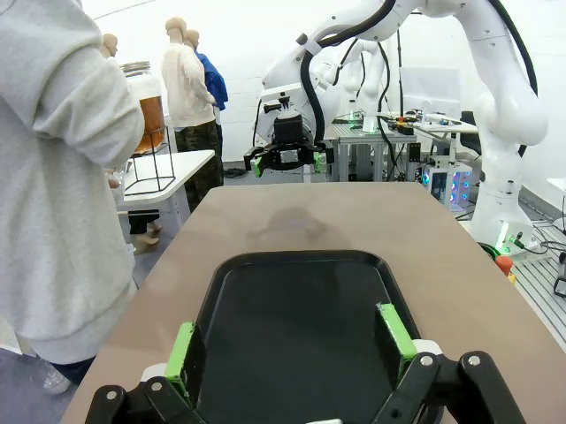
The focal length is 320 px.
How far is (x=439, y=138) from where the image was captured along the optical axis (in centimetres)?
241.6

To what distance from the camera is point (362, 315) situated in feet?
1.29

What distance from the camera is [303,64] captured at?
606mm

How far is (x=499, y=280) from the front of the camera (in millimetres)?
425

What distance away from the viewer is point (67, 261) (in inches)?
15.39

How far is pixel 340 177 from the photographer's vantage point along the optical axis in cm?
245.1

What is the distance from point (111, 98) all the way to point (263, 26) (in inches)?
148.44

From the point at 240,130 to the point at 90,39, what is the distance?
3.86 metres

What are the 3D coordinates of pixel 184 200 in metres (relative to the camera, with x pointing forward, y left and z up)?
(2.450, 0.807, 0.138)

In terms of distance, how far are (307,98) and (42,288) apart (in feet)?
1.90

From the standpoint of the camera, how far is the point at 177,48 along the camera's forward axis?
1859 mm

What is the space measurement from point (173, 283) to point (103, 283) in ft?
0.40

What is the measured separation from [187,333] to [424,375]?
0.10 m

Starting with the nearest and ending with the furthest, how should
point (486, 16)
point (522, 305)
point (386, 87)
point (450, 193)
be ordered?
point (522, 305) → point (486, 16) → point (386, 87) → point (450, 193)

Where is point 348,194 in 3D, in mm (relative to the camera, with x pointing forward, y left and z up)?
(780, -153, 58)

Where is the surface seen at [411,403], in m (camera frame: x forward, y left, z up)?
(0.074, -0.035, -0.052)

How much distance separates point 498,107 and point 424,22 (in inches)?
132.30

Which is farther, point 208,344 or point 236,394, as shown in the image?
point 208,344

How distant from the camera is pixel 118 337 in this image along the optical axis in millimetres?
365

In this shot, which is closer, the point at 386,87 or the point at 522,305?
the point at 522,305

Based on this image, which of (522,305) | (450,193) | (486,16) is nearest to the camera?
(522,305)

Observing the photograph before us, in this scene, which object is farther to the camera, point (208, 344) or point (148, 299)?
point (148, 299)

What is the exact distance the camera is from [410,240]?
0.56 metres
